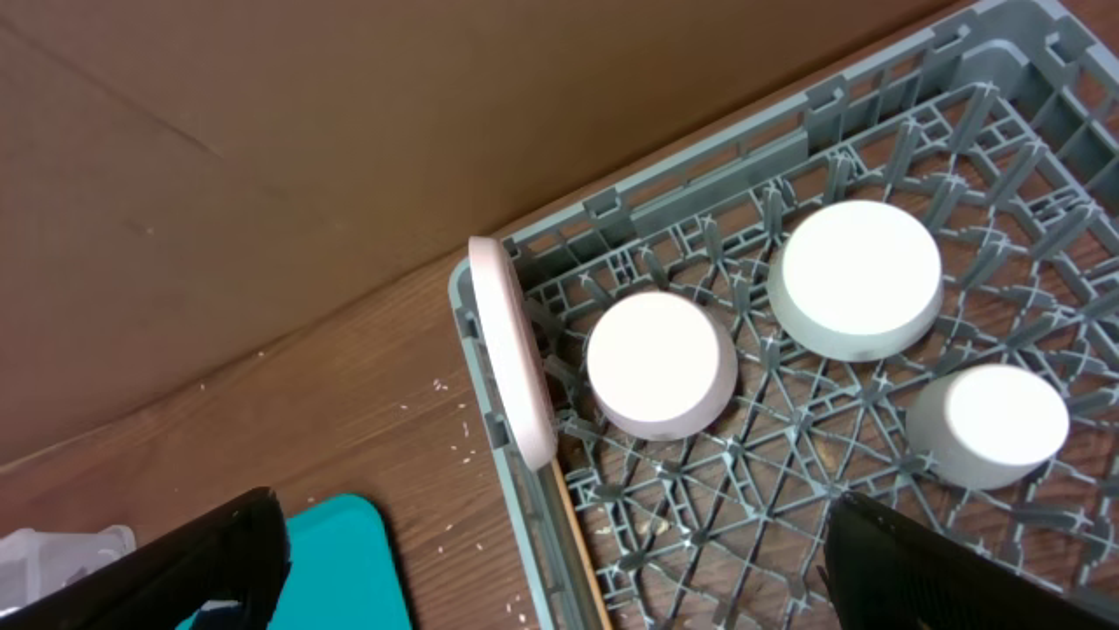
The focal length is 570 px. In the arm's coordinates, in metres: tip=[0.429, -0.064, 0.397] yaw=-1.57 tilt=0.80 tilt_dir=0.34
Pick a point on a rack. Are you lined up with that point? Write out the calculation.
Rack: pixel (700, 510)
Where the gripper would land, going straight down: (716, 500)
Error right in the picture ~ -0.014 m
Error up in the picture ~ -0.008 m
Picture right, in the arm's axes = (cos(yaw), sin(yaw)) = (cos(-1.57), sin(-1.57)) = (0.001, -1.000)
Picture up, in the arm's axes = (-sin(yaw), cos(yaw)) = (1.000, 0.001)
Move = error right * picture right + error up * picture up = -0.014 * (0.001, -1.000) + (-0.008) * (1.000, 0.001) = (-0.008, 0.014) m
Goal = tip + move = (0.429, -0.064) + (-0.008, 0.014) = (0.421, -0.050) m
Distance to move = sqrt((-0.008)**2 + 0.014**2) = 0.016 m
Lined up (within 0.02 m)? 0.016 < 0.02, so yes
